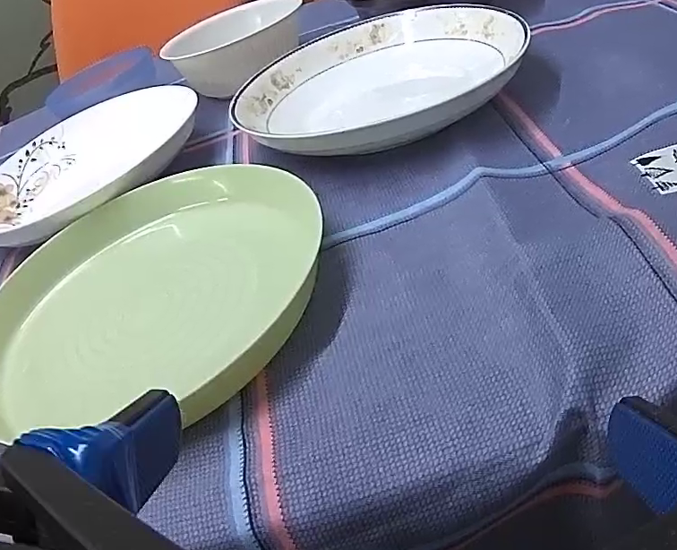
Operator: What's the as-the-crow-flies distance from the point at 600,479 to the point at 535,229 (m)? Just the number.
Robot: 0.098
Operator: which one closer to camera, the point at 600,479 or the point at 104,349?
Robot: point at 600,479
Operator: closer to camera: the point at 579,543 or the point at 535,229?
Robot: point at 579,543
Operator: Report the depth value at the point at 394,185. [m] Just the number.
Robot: 0.306
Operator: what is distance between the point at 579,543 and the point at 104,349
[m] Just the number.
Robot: 0.203
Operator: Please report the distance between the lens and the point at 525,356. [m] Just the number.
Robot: 0.200
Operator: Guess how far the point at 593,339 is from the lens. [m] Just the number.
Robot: 0.190
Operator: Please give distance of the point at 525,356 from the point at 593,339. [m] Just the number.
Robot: 0.022
